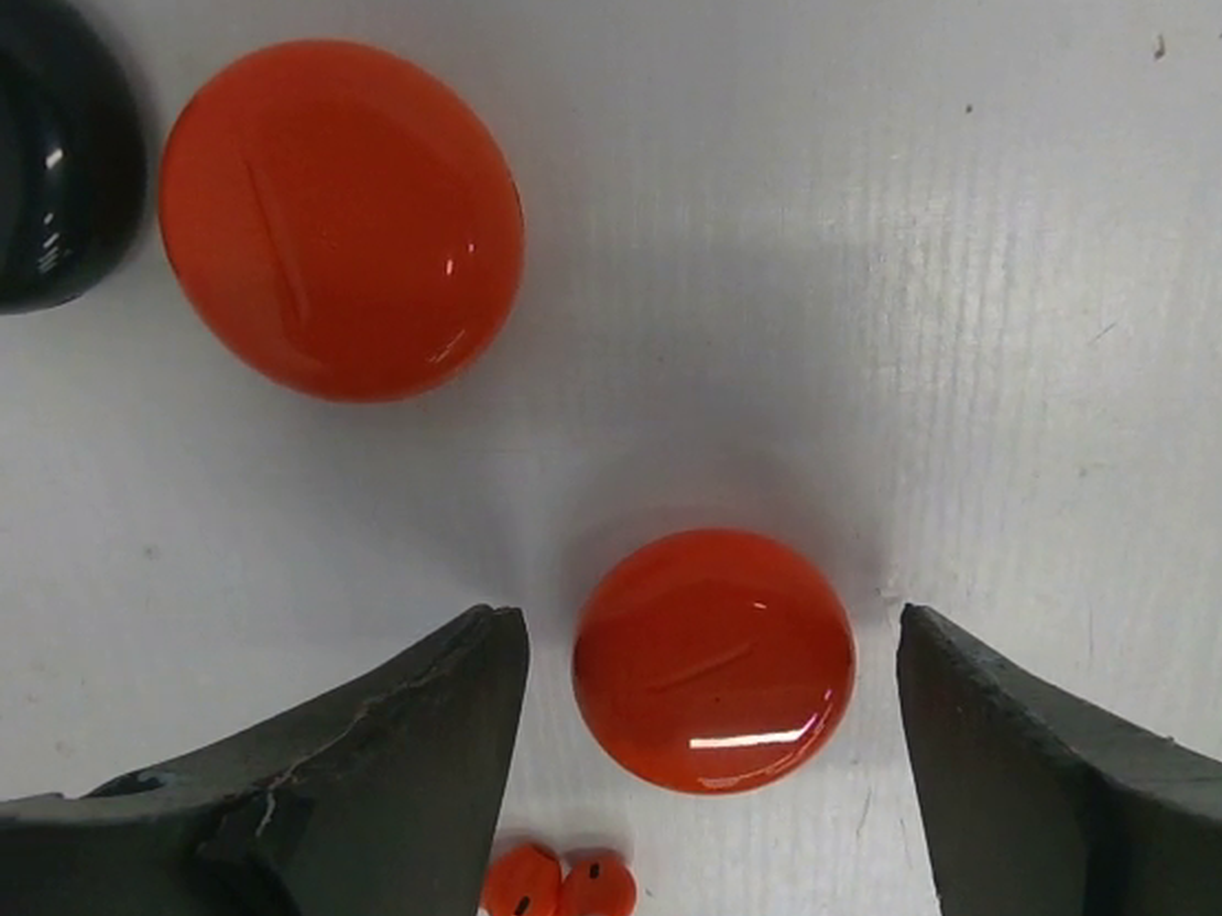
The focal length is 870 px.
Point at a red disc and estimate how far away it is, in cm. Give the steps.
Pixel: (344, 221)
Endpoints: (222, 339), (461, 101)
Apparent span = √((461 - 222)² + (339 - 101)²) = 337 px
True span ≈ 4.8 cm
Depth = focal length · true span / apparent span = 870 · 4.8 / 337 = 12.4 cm
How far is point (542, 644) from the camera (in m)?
0.160
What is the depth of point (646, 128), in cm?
12.9
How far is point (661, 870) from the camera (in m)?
0.181
